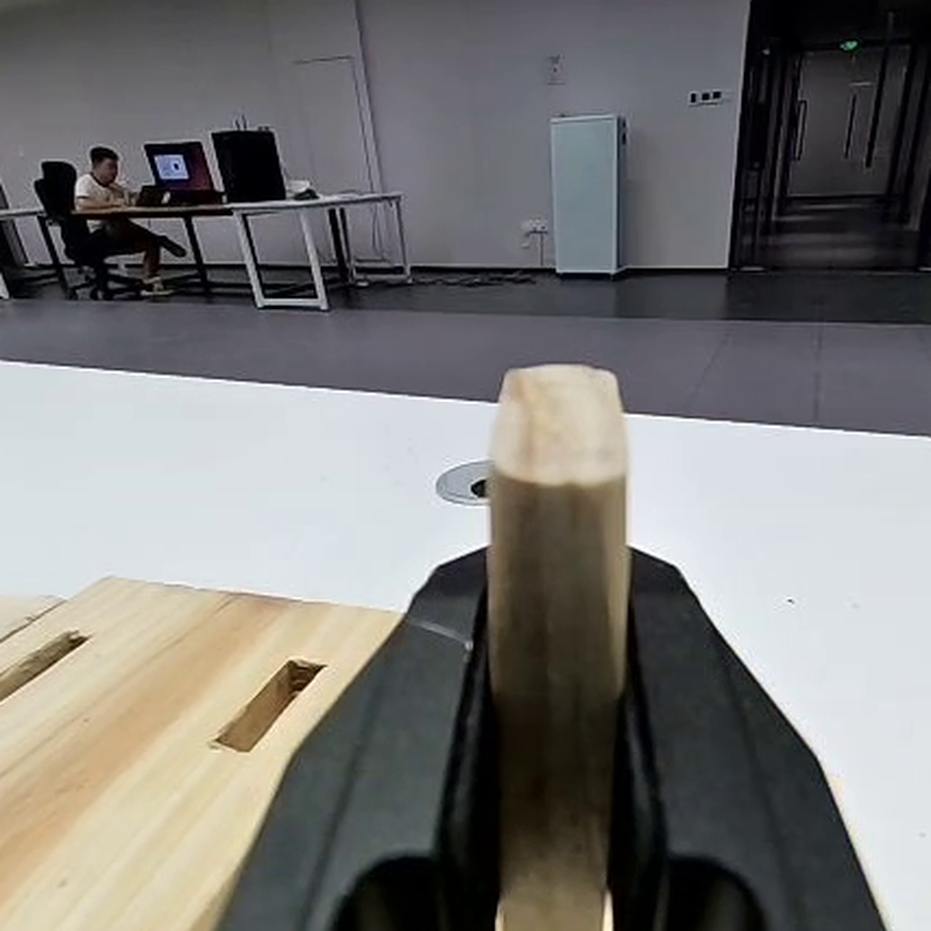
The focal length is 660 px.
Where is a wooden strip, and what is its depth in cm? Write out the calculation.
Pixel: (557, 493)
Endpoints: (491, 681), (622, 681)
Span in the image = 622 - 491 = 131 px
True span ≈ 1.3 cm
Distance from the camera = focal length × true span / span in the image = 660 × 1.3 / 131 = 6.5 cm
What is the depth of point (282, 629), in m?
0.180
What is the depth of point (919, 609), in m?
0.229
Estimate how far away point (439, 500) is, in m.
0.315
